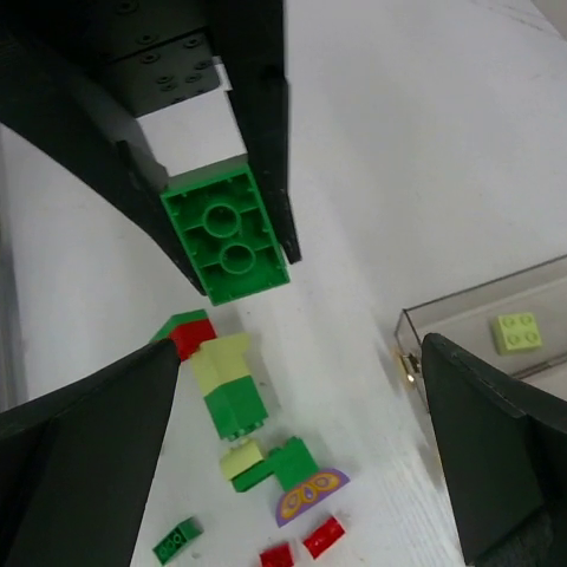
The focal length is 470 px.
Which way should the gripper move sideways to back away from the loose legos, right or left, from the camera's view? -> right
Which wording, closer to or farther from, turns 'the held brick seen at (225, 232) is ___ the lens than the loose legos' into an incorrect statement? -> farther from
